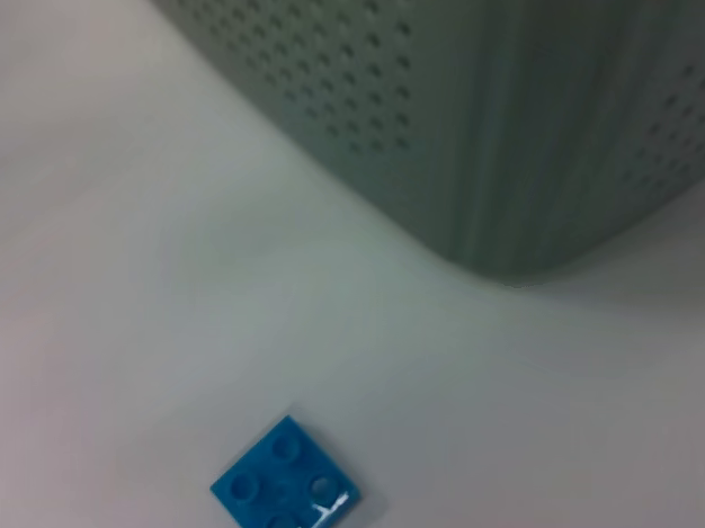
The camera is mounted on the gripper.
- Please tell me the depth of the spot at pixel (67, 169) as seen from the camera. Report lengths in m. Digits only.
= 0.275
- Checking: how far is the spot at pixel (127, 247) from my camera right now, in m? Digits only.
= 0.256
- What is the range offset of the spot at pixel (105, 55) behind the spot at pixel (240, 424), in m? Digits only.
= 0.083
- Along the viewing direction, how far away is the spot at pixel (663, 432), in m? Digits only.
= 0.211
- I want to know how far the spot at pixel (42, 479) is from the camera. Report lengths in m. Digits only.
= 0.215
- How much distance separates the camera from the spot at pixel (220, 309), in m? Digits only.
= 0.241
